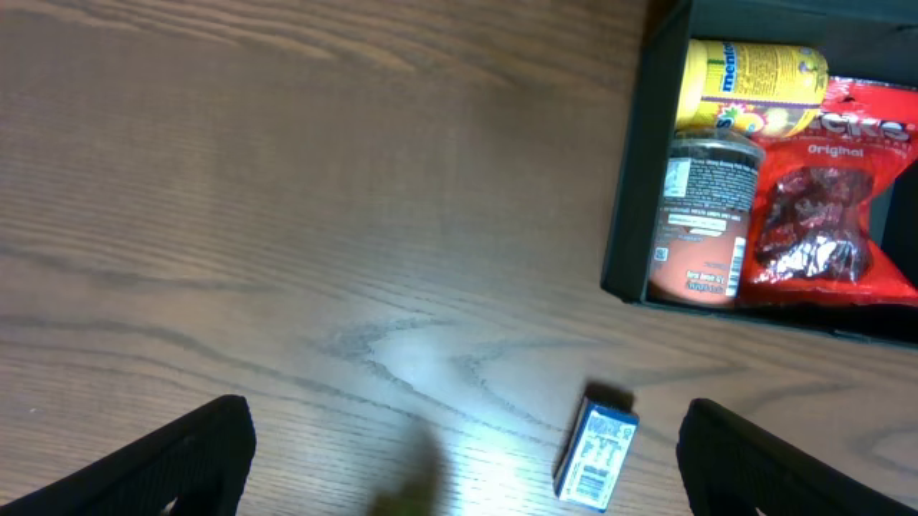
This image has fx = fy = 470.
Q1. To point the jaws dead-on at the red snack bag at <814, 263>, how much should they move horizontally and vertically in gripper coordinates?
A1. 22.7 cm to the right / 6.1 cm down

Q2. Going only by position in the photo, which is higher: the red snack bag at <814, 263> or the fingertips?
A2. the red snack bag at <814, 263>

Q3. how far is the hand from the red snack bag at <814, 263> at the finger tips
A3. 30.6 cm

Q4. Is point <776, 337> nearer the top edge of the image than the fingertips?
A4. yes

